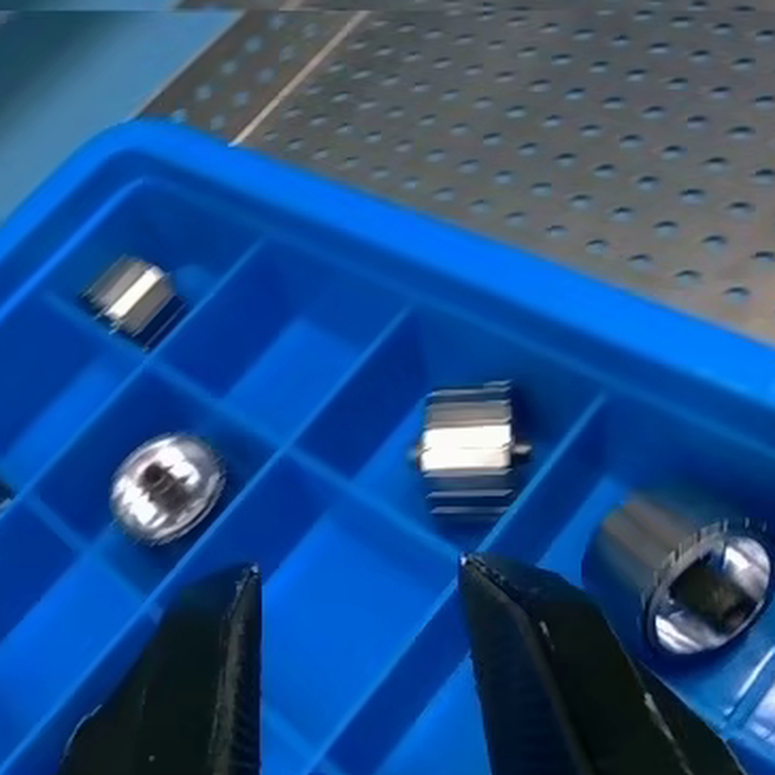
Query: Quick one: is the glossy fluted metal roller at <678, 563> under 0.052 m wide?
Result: Yes
